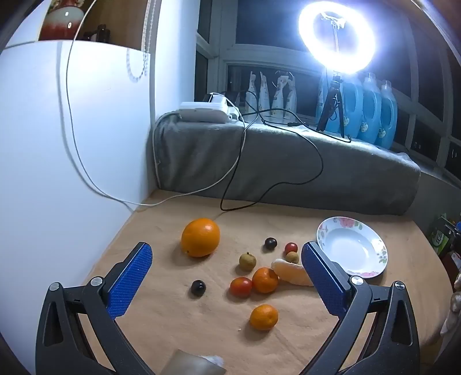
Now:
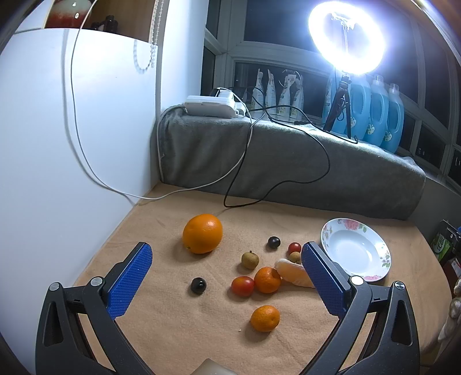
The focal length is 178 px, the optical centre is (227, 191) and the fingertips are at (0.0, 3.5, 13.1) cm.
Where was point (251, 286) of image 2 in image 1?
[249, 286]
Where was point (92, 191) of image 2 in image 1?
[89, 199]
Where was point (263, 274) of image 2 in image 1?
[260, 274]
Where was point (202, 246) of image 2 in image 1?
[200, 249]
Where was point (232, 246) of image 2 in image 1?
[229, 249]
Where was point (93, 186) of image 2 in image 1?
[91, 194]
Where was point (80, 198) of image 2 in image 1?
[79, 207]
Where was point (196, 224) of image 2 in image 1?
[194, 228]
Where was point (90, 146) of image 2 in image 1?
[88, 156]
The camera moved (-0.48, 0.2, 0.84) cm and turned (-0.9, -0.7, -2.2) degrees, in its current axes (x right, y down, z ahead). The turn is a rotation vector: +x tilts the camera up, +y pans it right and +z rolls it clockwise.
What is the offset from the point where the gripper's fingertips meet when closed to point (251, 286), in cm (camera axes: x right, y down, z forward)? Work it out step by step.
In image 1: (249, 286)
Lens distortion: too large to triangulate
Estimated depth ~ 22.2 cm
Right of the camera ~ 3.4 cm
Down from the camera ~ 13.1 cm
Offset = (right, down, depth) - fingertips = (3.4, 13.1, 22.2) - (0.0, 3.5, 13.1) = (3.4, 9.6, 9.1) cm
Would closing now pinch that exact spot? no
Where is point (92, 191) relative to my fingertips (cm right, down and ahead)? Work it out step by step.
In image 1: (89, 199)
Lens distortion: too large to triangulate
Estimated depth ~ 23.7 cm
Right of the camera ~ -22.9 cm
Down from the camera ~ -0.1 cm
Offset = (right, down, depth) - fingertips = (-22.9, -0.1, 23.7) - (0.0, 3.5, 13.1) = (-22.9, -3.6, 10.6) cm
Would closing now pinch that exact spot? no
